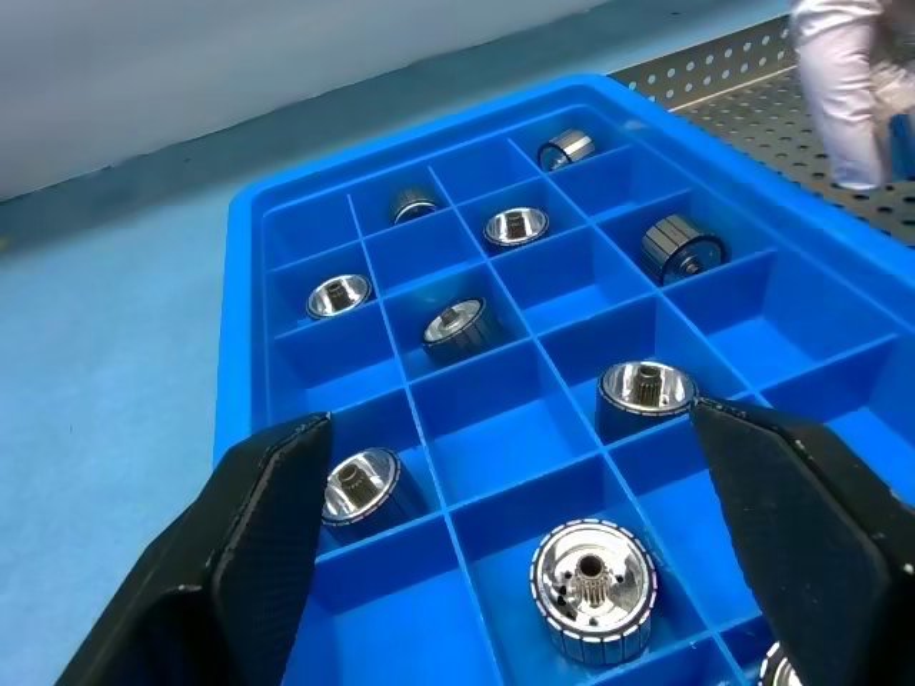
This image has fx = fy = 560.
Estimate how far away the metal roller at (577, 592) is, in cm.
15.4
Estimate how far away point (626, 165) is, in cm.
30.5
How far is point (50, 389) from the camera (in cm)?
34.8
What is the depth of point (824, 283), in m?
0.20
